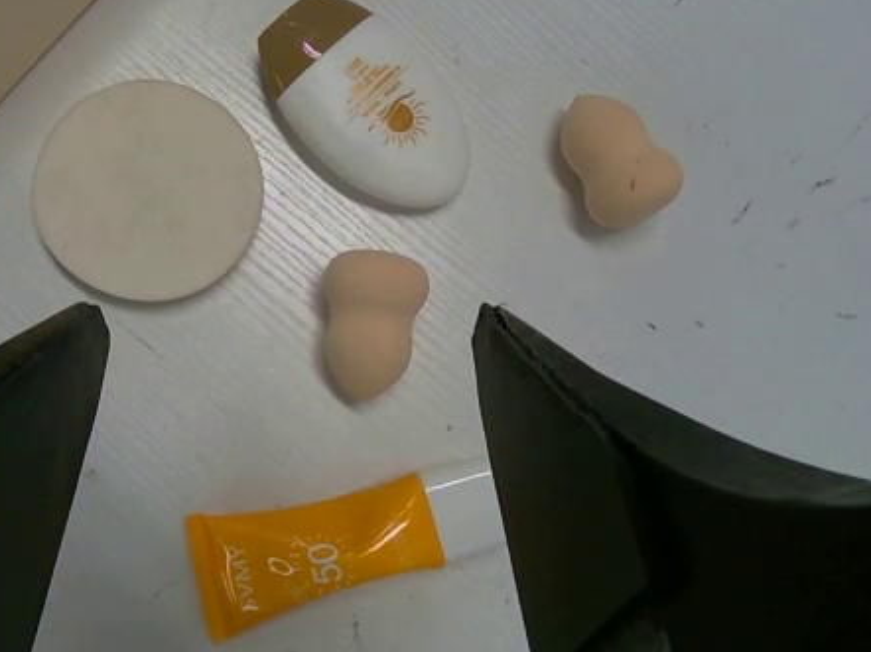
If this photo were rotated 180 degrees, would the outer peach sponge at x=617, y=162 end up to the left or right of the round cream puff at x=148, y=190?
left
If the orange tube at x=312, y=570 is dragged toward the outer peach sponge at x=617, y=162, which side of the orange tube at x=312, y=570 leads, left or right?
right
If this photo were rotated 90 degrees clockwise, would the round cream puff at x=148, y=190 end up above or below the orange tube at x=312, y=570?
above
